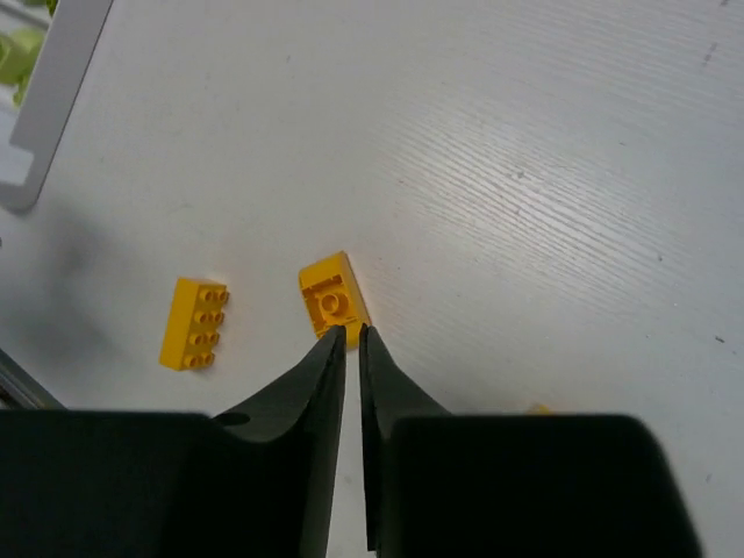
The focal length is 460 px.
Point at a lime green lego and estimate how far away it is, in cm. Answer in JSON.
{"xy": [21, 45], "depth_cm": 39.1}
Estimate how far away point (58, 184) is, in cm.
40.3
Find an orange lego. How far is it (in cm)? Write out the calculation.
Position in the image: (329, 287)
Edge pixels: (308, 313), (361, 295)
Span in pixels = sqrt((361 - 308)^2 + (313 - 295)^2) = 56 px
Physical span ≈ 3.7 cm
Depth = focal length * physical span / span in pixels = 460 * 3.7 / 56 = 30.4 cm
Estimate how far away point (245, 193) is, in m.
0.339
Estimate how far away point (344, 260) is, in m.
0.301
